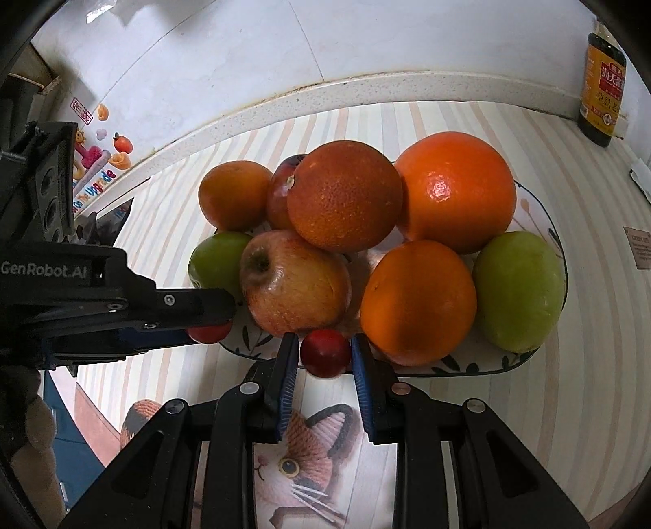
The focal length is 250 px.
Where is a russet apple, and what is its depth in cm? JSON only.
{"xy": [295, 283], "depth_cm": 12.1}
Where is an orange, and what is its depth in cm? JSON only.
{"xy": [418, 302], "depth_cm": 10.0}
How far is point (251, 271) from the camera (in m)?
0.13
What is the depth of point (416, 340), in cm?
10.1
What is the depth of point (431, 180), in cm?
10.9
